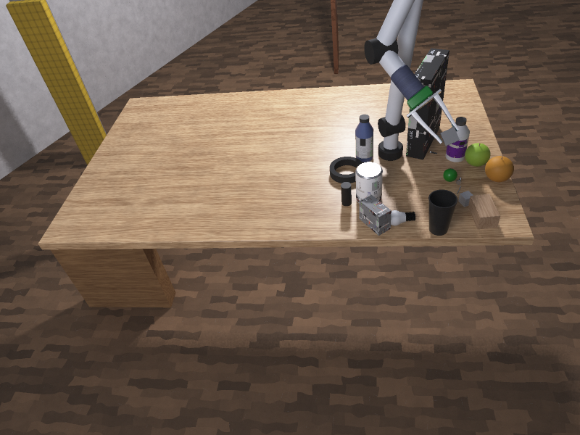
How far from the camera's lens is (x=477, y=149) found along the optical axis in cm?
139.4

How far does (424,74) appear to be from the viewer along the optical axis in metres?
1.327

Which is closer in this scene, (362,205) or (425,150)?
(362,205)

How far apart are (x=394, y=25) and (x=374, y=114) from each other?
59.2cm

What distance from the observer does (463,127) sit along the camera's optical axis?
1393 mm

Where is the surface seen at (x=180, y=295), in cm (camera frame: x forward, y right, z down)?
(232.8, -53.7, 38.4)

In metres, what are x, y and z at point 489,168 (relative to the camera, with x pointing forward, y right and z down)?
(1.350, 0.568, -0.140)

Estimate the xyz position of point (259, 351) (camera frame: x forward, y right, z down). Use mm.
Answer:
(2054, -131, 584)

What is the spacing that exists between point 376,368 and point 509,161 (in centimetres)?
102.0

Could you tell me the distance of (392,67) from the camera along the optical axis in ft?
3.785

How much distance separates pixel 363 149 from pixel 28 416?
173.8cm

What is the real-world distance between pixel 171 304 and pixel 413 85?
5.286 ft

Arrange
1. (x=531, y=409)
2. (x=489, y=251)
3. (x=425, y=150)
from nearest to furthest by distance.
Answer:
(x=425, y=150) → (x=531, y=409) → (x=489, y=251)

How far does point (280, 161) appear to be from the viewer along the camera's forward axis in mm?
1565

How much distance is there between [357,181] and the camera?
1325mm

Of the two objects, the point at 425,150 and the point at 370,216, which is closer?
the point at 370,216

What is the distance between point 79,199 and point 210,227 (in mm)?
489

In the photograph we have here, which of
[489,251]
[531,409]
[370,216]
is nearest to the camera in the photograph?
[370,216]

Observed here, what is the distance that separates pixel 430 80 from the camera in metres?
1.302

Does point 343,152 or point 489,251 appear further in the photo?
point 489,251

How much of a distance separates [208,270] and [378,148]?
125.6 centimetres

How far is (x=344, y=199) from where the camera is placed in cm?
135.6

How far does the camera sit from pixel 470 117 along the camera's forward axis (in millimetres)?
1624
